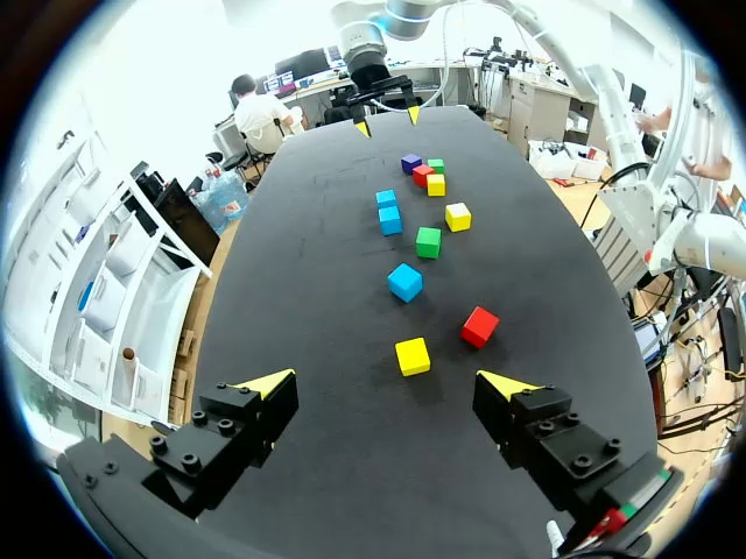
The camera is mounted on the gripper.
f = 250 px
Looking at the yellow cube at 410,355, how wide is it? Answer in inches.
1.2 in.
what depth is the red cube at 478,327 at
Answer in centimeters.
24.6 cm.
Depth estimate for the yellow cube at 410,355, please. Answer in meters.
0.243 m.
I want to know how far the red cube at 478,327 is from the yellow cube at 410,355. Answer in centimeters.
7.8 cm.
